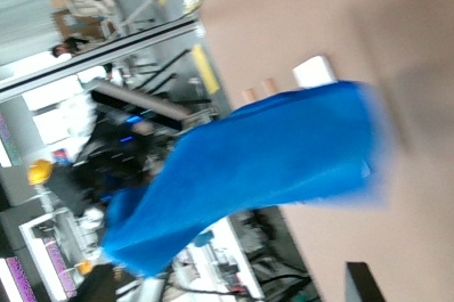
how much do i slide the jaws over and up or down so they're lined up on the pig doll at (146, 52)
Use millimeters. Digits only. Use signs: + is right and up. Not in this picture.
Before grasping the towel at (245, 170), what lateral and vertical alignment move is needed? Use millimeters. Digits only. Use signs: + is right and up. [3, 9]
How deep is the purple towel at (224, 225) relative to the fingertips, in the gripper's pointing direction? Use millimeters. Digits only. No purple towel in view.
